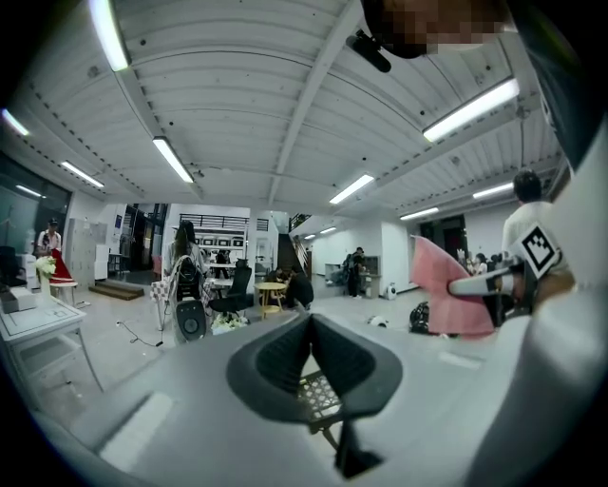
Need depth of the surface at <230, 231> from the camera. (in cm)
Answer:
The surface at <230, 231> sits about 315.0 cm away.
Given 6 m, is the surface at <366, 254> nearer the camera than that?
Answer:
yes
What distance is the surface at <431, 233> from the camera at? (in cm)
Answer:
The surface at <431, 233> sits about 465.8 cm away.
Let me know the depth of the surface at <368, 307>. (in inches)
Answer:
Close to 125.9 in.
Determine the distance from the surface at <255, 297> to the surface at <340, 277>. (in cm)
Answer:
About 285.8 cm, straight-line.
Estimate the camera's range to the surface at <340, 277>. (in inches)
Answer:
189.3 in.
